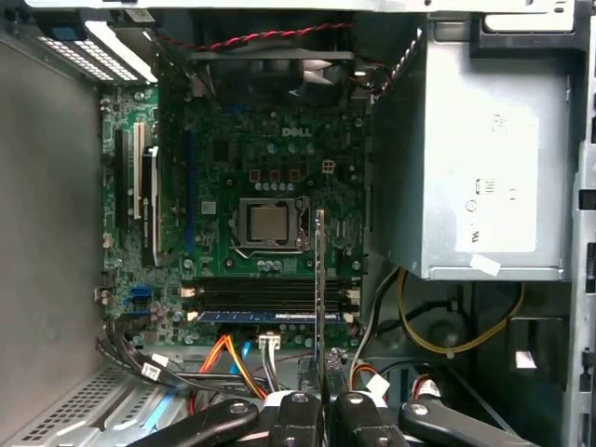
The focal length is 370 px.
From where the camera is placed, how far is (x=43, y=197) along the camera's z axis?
27.2cm

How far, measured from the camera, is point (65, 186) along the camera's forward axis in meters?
0.298

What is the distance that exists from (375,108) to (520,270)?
0.193 meters

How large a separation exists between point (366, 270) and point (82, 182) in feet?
0.882

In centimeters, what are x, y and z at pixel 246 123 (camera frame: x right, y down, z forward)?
(-4.7, -9.7, 34.1)

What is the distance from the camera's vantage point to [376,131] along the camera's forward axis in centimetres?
33.5

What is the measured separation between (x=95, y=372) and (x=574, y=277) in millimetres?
374

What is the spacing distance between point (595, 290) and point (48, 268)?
0.357 m

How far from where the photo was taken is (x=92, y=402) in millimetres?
282

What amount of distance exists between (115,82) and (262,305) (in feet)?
0.803

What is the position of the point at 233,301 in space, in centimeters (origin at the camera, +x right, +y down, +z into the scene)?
(-5.9, 6.7, 34.2)

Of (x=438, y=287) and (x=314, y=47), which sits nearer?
(x=314, y=47)

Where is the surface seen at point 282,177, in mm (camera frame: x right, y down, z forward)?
(-13, -47, 341)

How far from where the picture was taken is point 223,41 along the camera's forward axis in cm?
19.9

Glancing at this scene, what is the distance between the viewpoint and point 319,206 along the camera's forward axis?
1.129ft

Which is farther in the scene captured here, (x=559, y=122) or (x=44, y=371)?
(x=44, y=371)

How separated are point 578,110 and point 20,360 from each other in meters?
0.376

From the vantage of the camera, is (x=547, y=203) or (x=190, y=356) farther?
(x=190, y=356)

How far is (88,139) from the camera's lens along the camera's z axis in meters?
0.327

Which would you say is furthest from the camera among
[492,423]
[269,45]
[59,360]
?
[59,360]

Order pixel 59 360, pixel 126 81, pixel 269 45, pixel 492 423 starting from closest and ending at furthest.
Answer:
pixel 269 45, pixel 492 423, pixel 59 360, pixel 126 81

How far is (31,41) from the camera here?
0.824ft

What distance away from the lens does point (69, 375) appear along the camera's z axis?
303mm
